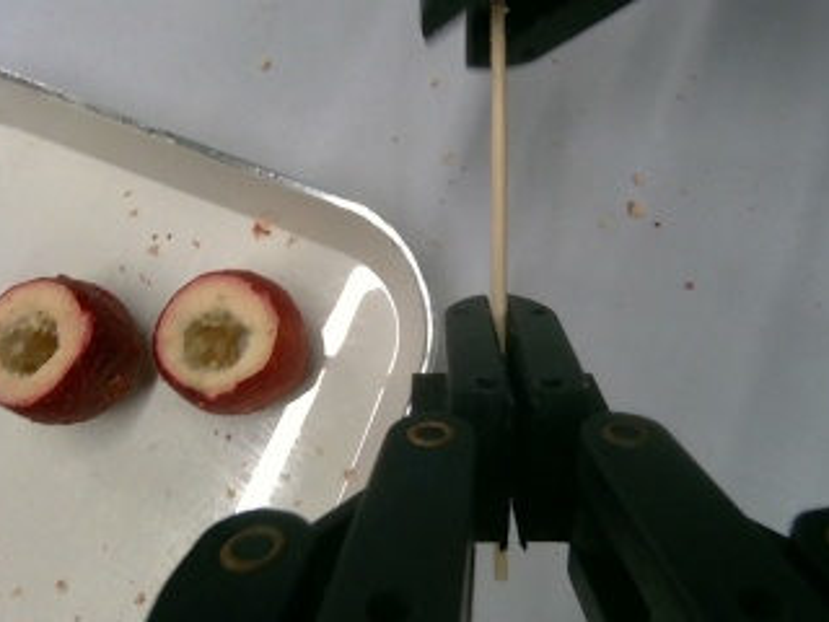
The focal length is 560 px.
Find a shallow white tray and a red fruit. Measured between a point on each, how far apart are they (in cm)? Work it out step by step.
Shallow white tray: at (55, 517), depth ≈ 12.7 cm
Red fruit: at (229, 340), depth ≈ 11.4 cm
Gap across the image ≈ 6.1 cm
Depth gap = 12.7 - 11.4 = 1.3 cm
Straight-line distance = sqrt(gap across the image^2 + depth gap^2) = sqrt(6.1^2 + 1.3^2) = 6.2 cm
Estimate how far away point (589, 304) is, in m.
0.137
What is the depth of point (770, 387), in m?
0.133
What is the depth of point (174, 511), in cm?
12.7
